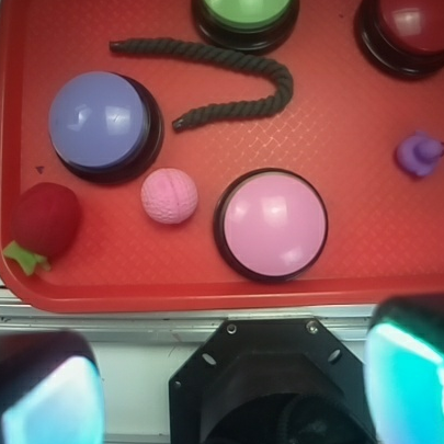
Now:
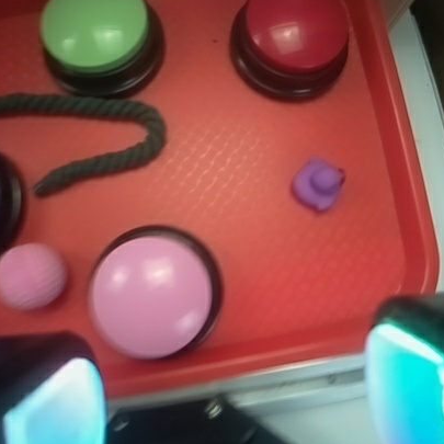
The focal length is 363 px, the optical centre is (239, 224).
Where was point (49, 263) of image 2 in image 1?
[190, 187]
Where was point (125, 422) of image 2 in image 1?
[233, 330]
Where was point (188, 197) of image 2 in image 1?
[304, 150]
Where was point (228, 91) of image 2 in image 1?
[349, 62]
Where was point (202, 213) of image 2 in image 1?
[314, 165]
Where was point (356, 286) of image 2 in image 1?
[437, 248]
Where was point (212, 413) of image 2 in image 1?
[311, 330]
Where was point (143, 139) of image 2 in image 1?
[273, 93]
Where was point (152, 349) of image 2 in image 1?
[269, 270]
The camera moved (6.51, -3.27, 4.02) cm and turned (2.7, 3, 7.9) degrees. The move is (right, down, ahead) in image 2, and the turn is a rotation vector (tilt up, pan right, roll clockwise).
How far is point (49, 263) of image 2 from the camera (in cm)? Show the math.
In image 1: (190, 187)
Lens distortion: small
With the camera's turn undone = (190, 187) rotated by (-2.7, -3, -7.9) degrees = (167, 212)
Parallax in x = 167 - 49 = 118 px
Pixels from centre = 167 - 239 = -72 px
Depth = (focal length * move right - pixels from centre * move ahead) / parallax = (363 * 6.51 - (-72) * 4.02) / 118 = (2363.13 - (-289.44)) / 118 = 2652.57 / 118 = 22.5 cm
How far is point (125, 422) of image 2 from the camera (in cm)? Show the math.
In image 1: (233, 330)
Lens distortion: too large to triangulate
Depth: about 22.1 cm
